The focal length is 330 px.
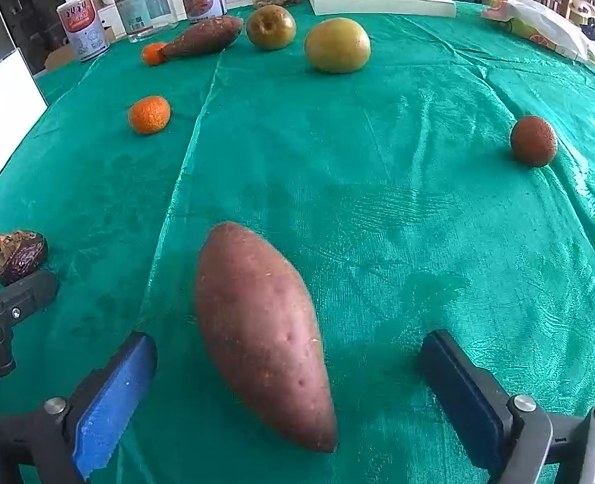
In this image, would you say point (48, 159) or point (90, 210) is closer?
point (90, 210)

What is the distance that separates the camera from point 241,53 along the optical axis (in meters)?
0.297

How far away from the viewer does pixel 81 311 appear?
0.137 metres

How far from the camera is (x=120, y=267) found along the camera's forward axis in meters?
0.151

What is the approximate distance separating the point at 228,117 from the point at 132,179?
8.1 centimetres

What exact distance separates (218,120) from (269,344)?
0.181 metres

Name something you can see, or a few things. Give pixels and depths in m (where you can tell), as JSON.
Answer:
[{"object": "plastic bag", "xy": [542, 25]}, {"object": "reddish sweet potato", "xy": [262, 331], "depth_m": 0.092}, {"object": "green tablecloth", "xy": [415, 206], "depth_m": 0.156}]

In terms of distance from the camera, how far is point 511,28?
12.44 inches

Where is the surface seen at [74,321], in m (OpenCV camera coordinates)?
(-0.113, 0.040, 0.134)

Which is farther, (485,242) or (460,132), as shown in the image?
(460,132)

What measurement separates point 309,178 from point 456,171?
0.277ft

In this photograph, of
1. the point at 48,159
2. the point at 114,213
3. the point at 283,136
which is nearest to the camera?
the point at 114,213

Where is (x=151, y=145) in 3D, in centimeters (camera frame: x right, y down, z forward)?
(-10.5, -7.0, 21.3)

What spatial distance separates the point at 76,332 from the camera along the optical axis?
0.429ft

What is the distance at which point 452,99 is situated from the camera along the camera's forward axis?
0.700 ft

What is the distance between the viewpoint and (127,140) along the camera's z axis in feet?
0.730

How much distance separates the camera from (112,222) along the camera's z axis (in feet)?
0.563

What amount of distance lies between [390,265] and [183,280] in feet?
0.306
